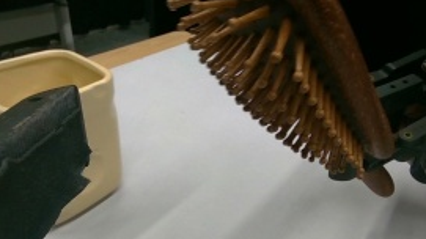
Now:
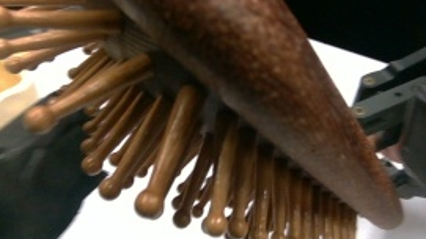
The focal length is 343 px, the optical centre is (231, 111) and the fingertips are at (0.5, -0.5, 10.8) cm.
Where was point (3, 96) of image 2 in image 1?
[94, 85]
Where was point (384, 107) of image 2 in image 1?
[383, 95]
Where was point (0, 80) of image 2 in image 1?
[77, 81]
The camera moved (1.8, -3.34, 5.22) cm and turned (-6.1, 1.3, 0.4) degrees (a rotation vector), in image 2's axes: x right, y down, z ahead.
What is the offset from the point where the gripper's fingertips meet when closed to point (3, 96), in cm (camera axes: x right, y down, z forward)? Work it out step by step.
Same point in image 1: (94, 85)
Lens distortion: small
Without the rotation = (94, 85) rotated by (6.1, -1.3, -0.4) degrees = (83, 48)
Disparity in x = 83 − 3 = 80 px
Pixels from centre = 83 − 231 = -148 px
Depth = (focal length × move right − pixels from centre × move ahead) / disparity = (343 × 1.8 − (-148) × 5.22) / 80 = (617.4 − (-772.56)) / 80 = 1389.96 / 80 = 17.4 cm
Right of the camera = (x − centre x) × depth / focal length = (3 − 231) × 17.4 / 343 = -11.6 cm
Down from the camera = (y − centre y) × depth / focal length = (96 − 111) × 17.4 / 343 = -0.8 cm
From the fingertips = (right, down, depth) − fingertips = (-11.6, -0.8, 17.4) − (0.5, -0.5, 10.8) = (-12.1, -0.3, 6.6) cm
Between the fingers? no
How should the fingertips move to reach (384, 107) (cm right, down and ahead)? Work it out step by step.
Same point in image 1: (383, 95)
Lens distortion: small
Without the rotation = (383, 95) rotated by (6.1, -1.3, -0.4) degrees = (375, 57)
Disparity in y = 57 − 107 = -50 px
Pixels from centre = 57 − 111 = -54 px
Depth = (focal length × move down − pixels from centre × move ahead) / disparity = (343 × (-3.34) − (-54) × 5.22) / (-50) = (-1145.62 − (-281.88)) / (-50) = -863.74 / (-50) = 17.3 cm
Right of the camera = (x − centre x) × depth / focal length = (384 − 231) × 17.3 / 343 = 7.7 cm
Down from the camera = (y − centre y) × depth / focal length = (107 − 111) × 17.3 / 343 = -0.2 cm
From the fingertips = (right, down, depth) − fingertips = (7.7, -0.2, 17.3) − (0.5, -0.5, 10.8) = (7.2, 0.3, 6.5) cm
Between the fingers? no
